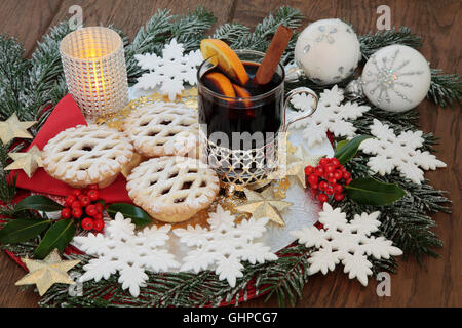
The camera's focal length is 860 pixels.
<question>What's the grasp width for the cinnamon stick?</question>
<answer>12 mm.</answer>
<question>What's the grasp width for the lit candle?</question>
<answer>53 mm.</answer>
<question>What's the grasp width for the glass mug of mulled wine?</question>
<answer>88 mm.</answer>
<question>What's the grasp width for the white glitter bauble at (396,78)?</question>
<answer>61 mm.</answer>
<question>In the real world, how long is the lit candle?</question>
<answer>78 mm.</answer>
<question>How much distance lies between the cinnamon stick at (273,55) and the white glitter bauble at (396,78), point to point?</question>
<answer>152 mm.</answer>
